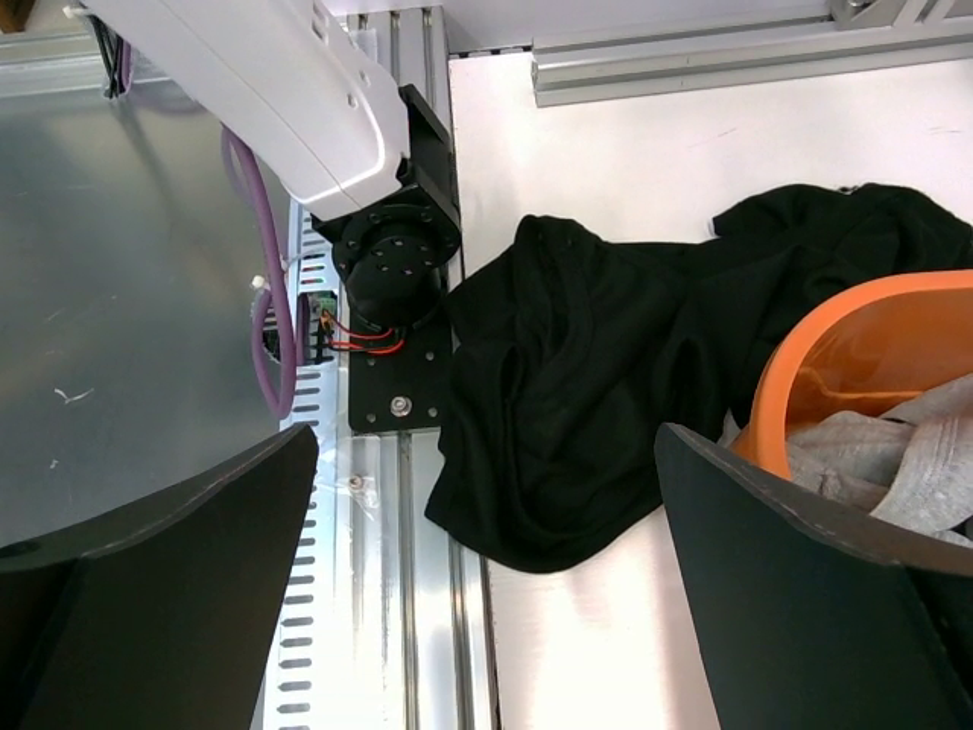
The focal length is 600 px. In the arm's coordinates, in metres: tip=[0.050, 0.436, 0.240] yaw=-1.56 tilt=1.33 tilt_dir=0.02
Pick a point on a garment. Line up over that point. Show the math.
Garment: at (593, 341)
Going straight down, the gripper lands at: (504, 558)
Gap right in the picture ≈ 0.055 m
Gap up in the picture ≈ 0.117 m
Picture right, in the arm's axes = (cos(yaw), sin(yaw)) = (cos(-1.56), sin(-1.56)) = (0.011, -1.000)
Picture up, in the arm's axes = (-sin(yaw), cos(yaw)) = (1.000, 0.011)
Move = gap right × picture right + gap up × picture up = 0.055 × (0.011, -1.000) + 0.117 × (1.000, 0.011) = (0.118, -0.054) m
Target = tip + move = (0.050, 0.436) + (0.118, -0.054) = (0.168, 0.382) m
Length of the move = √(0.118² + (-0.054)²) = 0.130 m
Lined up to begin with (within 0.02 m)? 0.130 ≥ 0.02, so no
